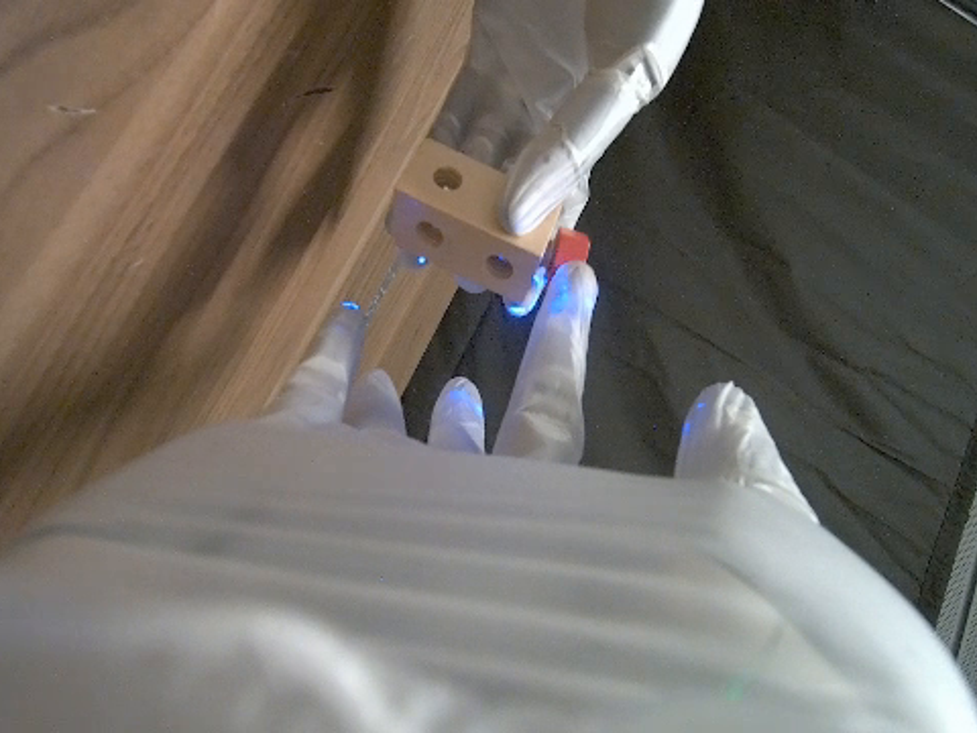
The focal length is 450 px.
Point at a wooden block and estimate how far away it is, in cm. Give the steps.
Pixel: (444, 227)
Endpoints: (398, 183), (541, 255)
Size in the image = √((541 − 398)² + (255 − 183)²) = 160 px
True size ≈ 5.5 cm
Depth = focal length × true size / size in the image = 450 × 5.5 / 160 = 15.5 cm
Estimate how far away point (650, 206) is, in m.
0.71
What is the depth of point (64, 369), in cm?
16.5
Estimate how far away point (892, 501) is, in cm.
66.9
